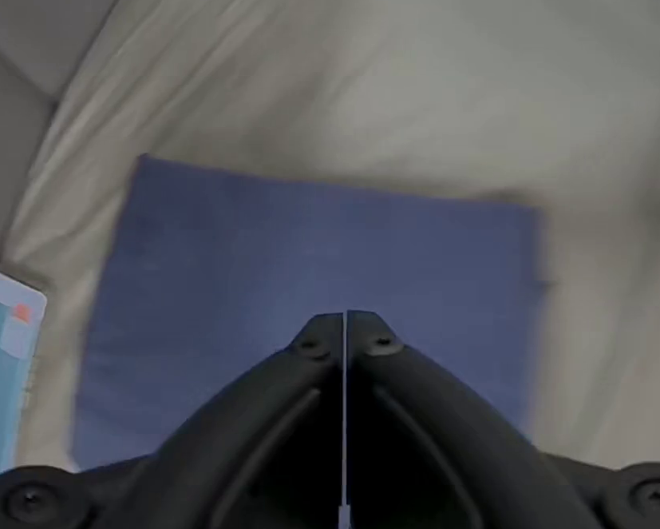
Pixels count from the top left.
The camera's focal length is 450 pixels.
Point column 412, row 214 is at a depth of 218 millimetres.
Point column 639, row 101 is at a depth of 227 millimetres.
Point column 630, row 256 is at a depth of 217 millimetres.
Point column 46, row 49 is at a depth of 276 millimetres.
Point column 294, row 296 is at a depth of 225 millimetres.
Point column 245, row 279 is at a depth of 230 millimetres.
